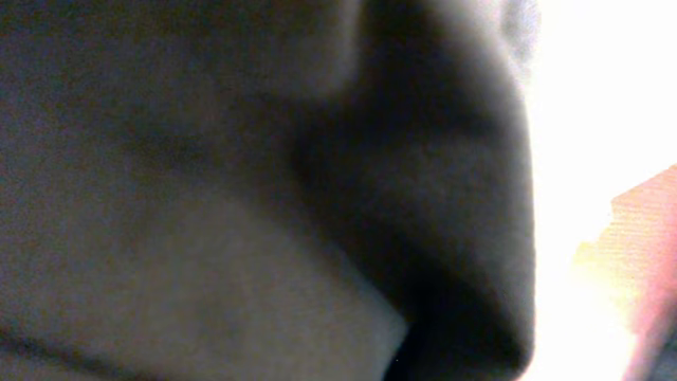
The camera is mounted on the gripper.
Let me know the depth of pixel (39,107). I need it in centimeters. 9.6
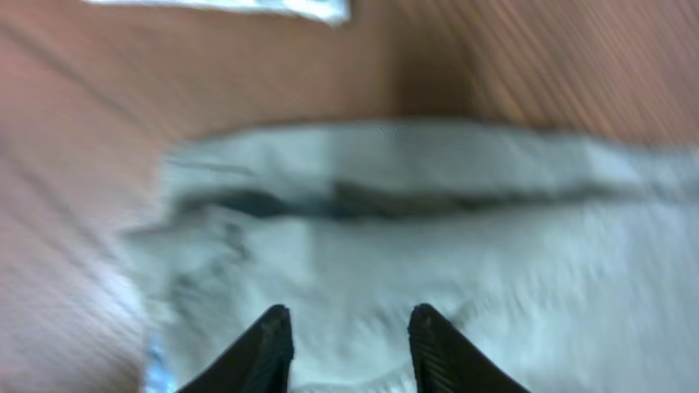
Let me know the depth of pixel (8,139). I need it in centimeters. 20.5
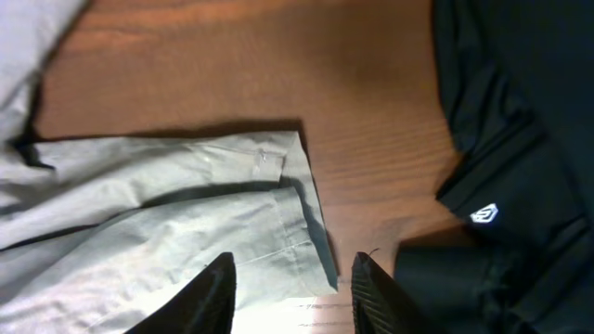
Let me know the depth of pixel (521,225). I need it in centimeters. 20.9
